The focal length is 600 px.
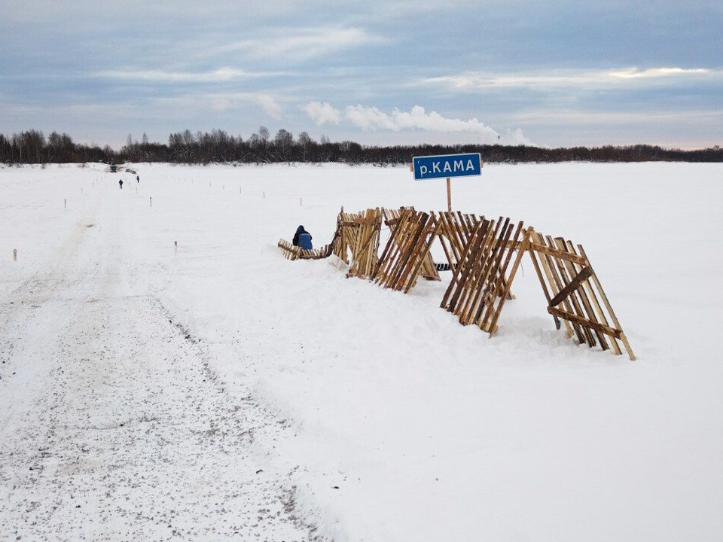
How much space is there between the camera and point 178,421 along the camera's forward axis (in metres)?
6.78

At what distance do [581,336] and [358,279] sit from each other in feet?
18.5

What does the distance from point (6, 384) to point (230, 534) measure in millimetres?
4953

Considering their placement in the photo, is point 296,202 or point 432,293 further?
point 296,202

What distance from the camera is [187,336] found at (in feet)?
32.9

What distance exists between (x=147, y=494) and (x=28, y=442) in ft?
6.21

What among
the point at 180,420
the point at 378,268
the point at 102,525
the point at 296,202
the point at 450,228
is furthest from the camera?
the point at 296,202

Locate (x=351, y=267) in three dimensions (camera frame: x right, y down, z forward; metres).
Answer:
(-0.21, -0.08, 13.45)

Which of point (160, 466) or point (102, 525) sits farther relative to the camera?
point (160, 466)

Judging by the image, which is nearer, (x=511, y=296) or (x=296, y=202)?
(x=511, y=296)

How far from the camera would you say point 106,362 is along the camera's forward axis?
8806 mm

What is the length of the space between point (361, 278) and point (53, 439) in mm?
7388

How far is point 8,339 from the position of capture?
10086 millimetres

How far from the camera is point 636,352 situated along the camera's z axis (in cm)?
777

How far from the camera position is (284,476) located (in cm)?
548

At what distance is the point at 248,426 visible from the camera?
6576mm

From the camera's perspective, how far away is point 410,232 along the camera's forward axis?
11.4 m

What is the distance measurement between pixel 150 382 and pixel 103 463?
2.17 meters

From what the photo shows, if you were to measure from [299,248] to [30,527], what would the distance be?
12179 mm

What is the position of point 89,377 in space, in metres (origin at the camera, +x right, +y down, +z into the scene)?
(-3.58, 1.41, 8.21)

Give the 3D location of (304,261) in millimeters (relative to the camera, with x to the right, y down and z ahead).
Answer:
(-1447, -249, 15630)

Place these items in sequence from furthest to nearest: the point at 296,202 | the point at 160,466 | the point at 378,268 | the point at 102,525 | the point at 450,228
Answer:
the point at 296,202
the point at 378,268
the point at 450,228
the point at 160,466
the point at 102,525

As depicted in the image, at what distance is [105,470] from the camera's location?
18.8 ft
